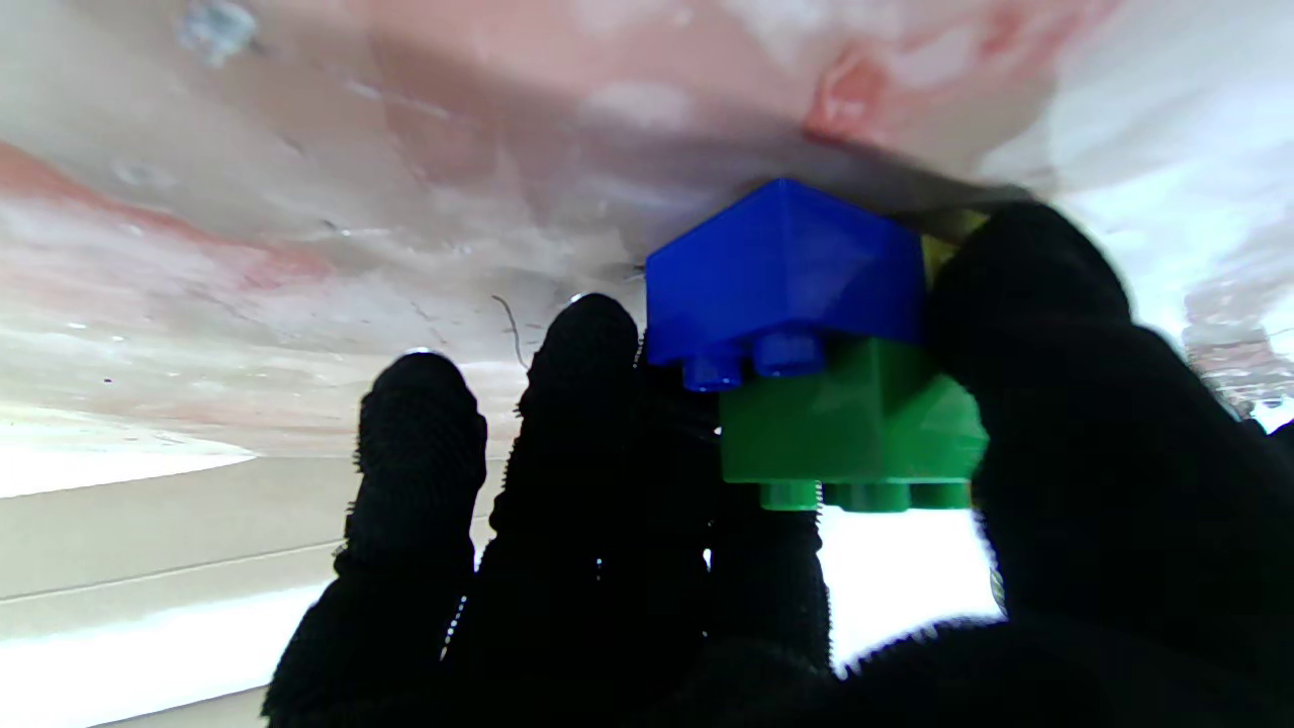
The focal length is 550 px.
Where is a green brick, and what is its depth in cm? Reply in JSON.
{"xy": [864, 428], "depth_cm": 7.3}
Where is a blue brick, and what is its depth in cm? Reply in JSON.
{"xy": [797, 271], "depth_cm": 6.8}
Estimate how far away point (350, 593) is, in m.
0.09
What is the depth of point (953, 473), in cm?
7.8
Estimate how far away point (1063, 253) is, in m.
0.07
